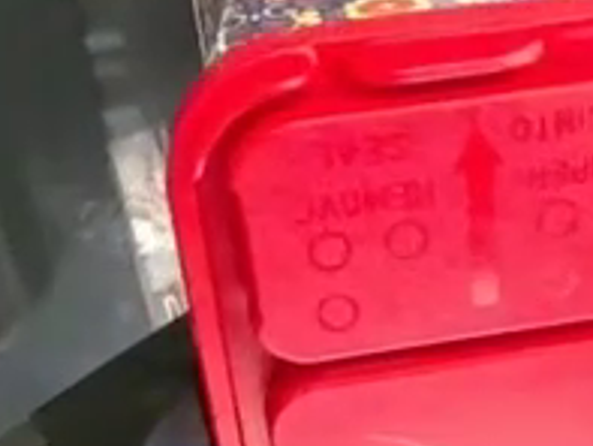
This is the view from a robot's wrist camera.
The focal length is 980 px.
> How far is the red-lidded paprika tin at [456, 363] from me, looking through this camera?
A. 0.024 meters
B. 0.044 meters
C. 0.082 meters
C. 0.082 meters
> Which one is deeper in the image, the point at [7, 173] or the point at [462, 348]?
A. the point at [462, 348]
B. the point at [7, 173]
B. the point at [7, 173]
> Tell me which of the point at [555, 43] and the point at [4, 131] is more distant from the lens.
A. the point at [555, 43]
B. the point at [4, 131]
B. the point at [4, 131]
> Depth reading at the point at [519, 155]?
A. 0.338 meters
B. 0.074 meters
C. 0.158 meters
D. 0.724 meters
B. 0.074 meters
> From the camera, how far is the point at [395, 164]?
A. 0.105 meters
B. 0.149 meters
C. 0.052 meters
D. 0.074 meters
D. 0.074 meters
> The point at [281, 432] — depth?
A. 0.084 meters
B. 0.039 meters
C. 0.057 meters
A. 0.084 meters
